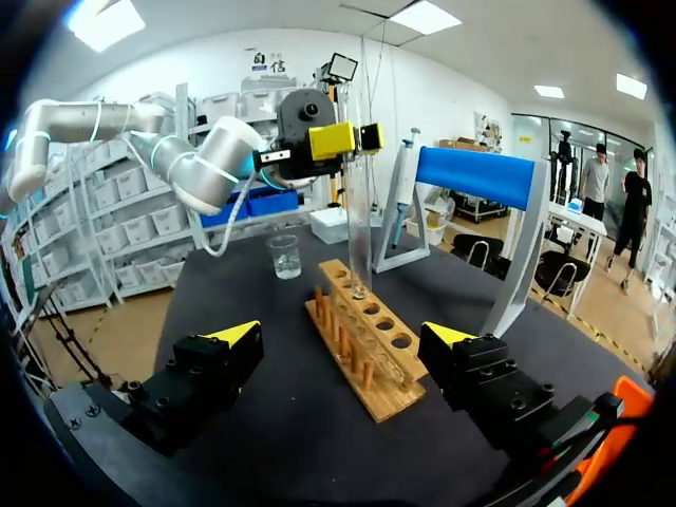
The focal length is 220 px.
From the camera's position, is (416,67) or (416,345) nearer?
(416,345)

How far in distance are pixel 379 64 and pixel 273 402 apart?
326.8 cm

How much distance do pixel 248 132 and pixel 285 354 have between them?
361mm

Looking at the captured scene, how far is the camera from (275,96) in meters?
1.502

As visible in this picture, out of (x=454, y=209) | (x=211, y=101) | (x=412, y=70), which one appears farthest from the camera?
(x=454, y=209)

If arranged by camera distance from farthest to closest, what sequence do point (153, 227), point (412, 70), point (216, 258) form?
point (412, 70) > point (153, 227) > point (216, 258)

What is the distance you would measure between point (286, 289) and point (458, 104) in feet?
13.681

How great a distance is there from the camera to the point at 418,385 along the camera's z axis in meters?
0.220

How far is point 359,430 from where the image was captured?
183 mm

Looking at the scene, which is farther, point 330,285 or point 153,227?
point 153,227

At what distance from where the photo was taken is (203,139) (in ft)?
5.275

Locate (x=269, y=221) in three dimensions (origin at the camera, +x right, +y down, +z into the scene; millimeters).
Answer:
(-749, -260, 2210)

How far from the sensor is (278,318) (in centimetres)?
36.4

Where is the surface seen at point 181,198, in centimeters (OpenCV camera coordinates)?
(-28.5, -8.6, 31.3)

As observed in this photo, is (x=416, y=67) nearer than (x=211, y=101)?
No

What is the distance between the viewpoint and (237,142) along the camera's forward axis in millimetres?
310

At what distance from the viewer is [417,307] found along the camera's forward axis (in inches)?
14.60

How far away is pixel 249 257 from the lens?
58.2 centimetres

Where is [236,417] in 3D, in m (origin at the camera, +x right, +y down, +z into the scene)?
(-0.129, 0.208, 0.187)

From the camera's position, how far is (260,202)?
5.558 feet

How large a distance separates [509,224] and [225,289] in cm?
192.7

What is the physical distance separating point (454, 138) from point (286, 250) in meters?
3.817

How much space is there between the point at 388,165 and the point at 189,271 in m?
2.733
